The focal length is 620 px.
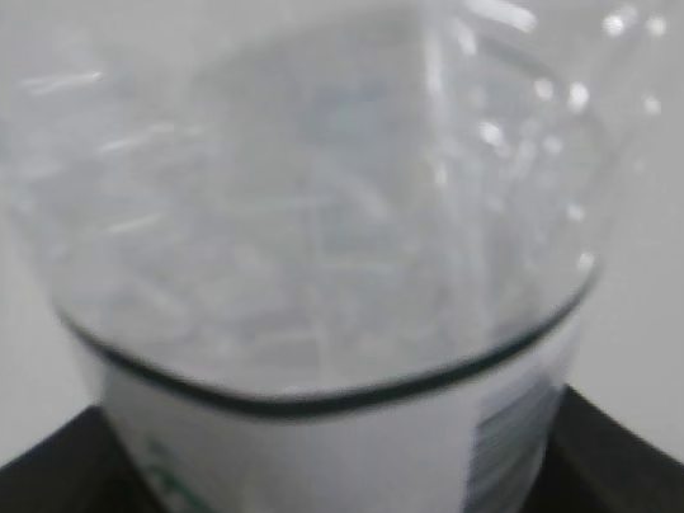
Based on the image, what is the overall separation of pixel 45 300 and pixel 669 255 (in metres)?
0.40

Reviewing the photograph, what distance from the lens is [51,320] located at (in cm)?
44.9

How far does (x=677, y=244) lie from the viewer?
0.31 m

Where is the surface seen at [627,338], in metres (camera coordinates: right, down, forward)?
(0.136, 0.039, 0.302)

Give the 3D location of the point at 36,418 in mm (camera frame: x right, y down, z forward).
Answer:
(-203, 107, 424)

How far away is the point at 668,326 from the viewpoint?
0.30 metres

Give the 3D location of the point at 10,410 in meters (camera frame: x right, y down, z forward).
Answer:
(-0.223, 0.103, 0.427)

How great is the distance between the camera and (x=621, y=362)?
30.0 cm

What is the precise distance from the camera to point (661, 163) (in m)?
0.32

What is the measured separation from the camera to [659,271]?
12.07 inches

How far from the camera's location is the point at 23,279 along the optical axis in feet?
1.52

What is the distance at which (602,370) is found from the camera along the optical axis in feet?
0.99

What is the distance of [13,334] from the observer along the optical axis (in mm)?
447
